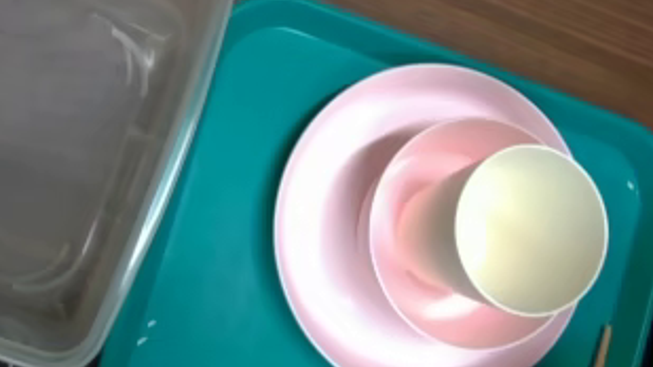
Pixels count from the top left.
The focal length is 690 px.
From the viewpoint of this photo, pixel (436,3) is 431 mm away.
The real-world distance between pixel (599,283) and pixel (239,332) is approximately 224 mm.
Pixel (586,5) and pixel (616,93) sit about 58 mm from each other.
When pixel (616,93) and pixel (239,332) are compared by camera distance, the farther is pixel (616,93).
Measured from the camera, pixel (586,5) sits behind pixel (501,228) by 145 mm.
Pixel (611,330) sits 441 mm from the camera.
Pixel (599,283) lies at roughly 443 mm from the camera.
Pixel (501,228) and pixel (611,330) sit about 170 mm from each other.
